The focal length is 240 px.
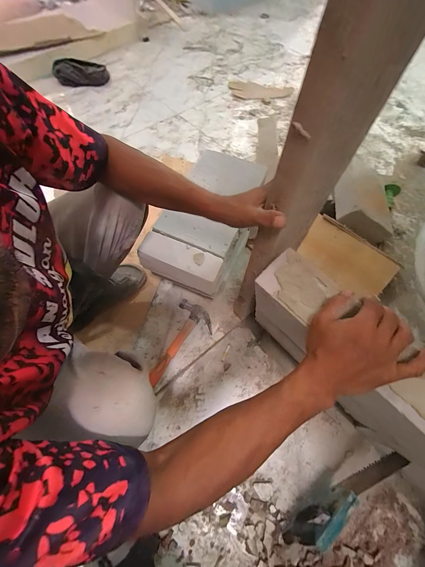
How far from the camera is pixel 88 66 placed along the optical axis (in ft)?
3.945

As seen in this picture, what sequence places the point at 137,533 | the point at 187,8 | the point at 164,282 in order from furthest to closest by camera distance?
the point at 187,8, the point at 164,282, the point at 137,533

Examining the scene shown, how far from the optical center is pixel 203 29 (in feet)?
5.034

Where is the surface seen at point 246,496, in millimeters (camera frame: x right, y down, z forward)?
(74, 472, 535)

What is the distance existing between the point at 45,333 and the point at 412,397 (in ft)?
1.463

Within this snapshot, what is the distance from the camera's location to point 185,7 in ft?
5.438

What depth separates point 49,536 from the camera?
0.183 m

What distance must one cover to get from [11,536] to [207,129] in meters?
1.317

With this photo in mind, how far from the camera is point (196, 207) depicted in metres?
0.385

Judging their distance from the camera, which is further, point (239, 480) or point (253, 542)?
point (253, 542)

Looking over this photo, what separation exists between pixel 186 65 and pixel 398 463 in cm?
186.2

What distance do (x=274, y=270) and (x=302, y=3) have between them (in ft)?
7.978

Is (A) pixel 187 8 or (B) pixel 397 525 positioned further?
(A) pixel 187 8

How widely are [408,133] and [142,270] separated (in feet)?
4.508

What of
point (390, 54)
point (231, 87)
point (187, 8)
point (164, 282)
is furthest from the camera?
point (187, 8)

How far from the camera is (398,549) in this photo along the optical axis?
19.76 inches

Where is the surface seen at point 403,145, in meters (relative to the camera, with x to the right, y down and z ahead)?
(0.868, -0.629, 1.098)

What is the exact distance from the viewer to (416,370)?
0.271 m

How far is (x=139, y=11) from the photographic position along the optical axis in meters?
1.616

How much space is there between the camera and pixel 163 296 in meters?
0.758

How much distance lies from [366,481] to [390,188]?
93.6 cm

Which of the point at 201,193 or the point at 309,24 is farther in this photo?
the point at 309,24

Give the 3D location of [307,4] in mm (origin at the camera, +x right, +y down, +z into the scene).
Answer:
(674, -1971, 1708)
